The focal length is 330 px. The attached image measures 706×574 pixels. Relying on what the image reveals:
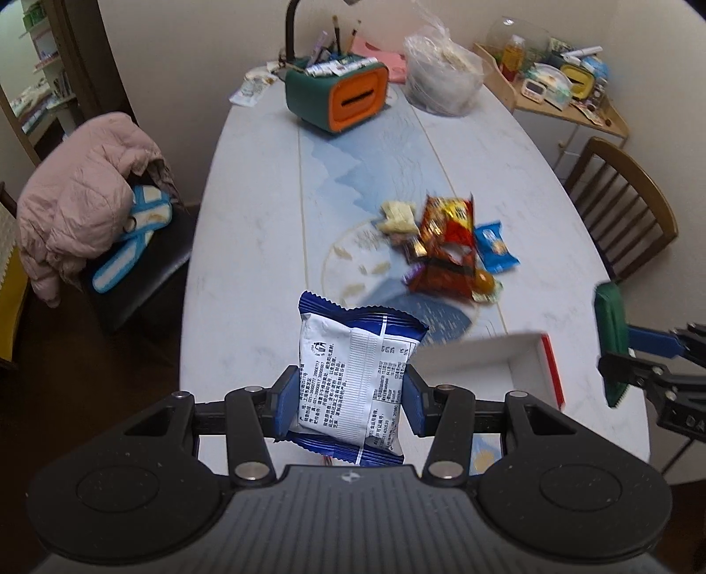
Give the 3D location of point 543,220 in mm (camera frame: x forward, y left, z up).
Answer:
(588, -402, 153)

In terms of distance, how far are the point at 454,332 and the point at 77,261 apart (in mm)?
1051

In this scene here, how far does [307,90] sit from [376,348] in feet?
2.02

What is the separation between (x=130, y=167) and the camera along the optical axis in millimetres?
807

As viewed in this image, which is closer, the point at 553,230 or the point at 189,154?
the point at 553,230

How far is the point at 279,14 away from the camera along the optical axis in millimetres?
737

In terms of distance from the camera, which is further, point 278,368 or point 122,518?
point 278,368

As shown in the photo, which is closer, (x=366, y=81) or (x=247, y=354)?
(x=247, y=354)

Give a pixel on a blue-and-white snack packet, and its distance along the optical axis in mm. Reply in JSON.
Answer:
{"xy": [353, 379], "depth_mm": 144}

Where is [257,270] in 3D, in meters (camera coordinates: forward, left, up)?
(0.501, 0.144, 0.038)

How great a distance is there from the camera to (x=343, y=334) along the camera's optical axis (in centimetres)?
14.9

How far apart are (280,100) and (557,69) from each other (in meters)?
0.91

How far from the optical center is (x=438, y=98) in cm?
69.8

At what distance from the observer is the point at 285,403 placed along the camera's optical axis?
114mm

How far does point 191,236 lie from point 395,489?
3.264 ft

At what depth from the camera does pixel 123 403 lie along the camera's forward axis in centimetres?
107.1

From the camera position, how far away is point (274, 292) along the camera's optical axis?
0.48 metres

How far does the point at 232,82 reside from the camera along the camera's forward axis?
0.93 meters

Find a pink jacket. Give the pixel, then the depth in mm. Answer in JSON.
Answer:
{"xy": [79, 198], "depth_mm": 672}
